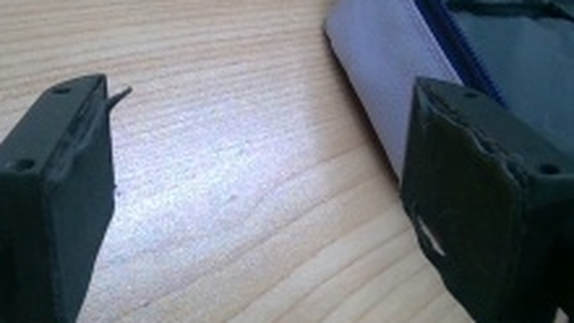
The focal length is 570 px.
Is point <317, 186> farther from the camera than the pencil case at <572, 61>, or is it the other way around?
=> the pencil case at <572, 61>
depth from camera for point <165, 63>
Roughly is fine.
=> 17 cm
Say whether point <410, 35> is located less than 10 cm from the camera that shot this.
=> no
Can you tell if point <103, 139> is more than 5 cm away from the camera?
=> yes
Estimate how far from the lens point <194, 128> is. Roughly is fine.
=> 16 cm
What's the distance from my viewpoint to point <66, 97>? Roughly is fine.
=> 9 cm
